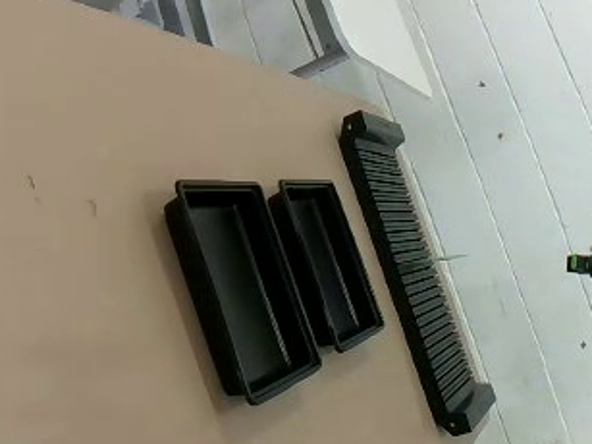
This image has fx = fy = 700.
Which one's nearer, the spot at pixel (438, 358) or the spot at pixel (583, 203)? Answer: the spot at pixel (438, 358)
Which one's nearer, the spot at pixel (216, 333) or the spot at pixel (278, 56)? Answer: the spot at pixel (216, 333)
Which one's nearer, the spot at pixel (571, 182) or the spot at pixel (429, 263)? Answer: the spot at pixel (429, 263)
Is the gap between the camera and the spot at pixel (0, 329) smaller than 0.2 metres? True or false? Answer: false
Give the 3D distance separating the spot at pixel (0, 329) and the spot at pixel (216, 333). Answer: 0.204 metres
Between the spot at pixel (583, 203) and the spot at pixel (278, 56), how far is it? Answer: 1.194 metres
